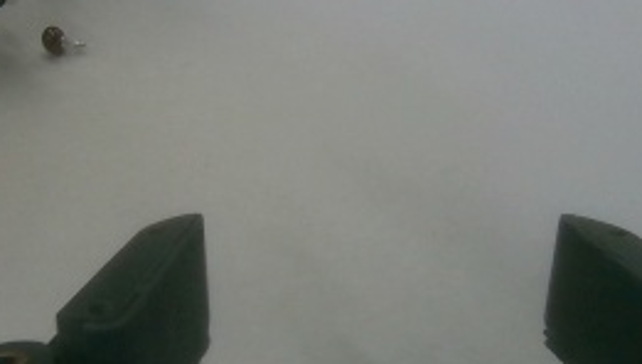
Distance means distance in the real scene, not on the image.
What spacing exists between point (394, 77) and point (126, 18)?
126 mm

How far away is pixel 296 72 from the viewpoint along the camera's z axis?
0.227 m

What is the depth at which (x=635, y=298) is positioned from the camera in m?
0.074

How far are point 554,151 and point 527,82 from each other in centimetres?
3.8

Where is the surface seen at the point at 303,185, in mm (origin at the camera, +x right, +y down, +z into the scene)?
(-6, 2, 192)

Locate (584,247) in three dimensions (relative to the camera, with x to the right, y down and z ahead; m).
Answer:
(0.043, 0.011, 0.085)

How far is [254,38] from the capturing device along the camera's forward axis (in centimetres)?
24.1

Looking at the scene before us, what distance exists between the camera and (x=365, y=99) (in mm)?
218

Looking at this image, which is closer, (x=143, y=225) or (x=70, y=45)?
(x=143, y=225)

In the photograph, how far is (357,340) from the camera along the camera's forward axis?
0.157 m

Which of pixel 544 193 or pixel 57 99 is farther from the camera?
pixel 57 99

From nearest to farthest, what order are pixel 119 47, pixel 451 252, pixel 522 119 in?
pixel 451 252 → pixel 522 119 → pixel 119 47

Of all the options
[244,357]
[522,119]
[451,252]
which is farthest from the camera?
[522,119]

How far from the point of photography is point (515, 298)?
0.165m

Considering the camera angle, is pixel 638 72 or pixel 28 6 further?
pixel 28 6

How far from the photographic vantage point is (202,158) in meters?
0.199

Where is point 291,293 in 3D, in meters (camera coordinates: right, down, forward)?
(-0.009, 0.035, 0.166)

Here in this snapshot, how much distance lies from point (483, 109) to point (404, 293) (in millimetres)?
89

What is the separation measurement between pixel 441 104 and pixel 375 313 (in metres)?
0.095

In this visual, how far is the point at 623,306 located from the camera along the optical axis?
3.01 inches

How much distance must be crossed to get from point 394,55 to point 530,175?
0.079 m

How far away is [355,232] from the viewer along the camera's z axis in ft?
0.590

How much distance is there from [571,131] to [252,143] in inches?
4.88
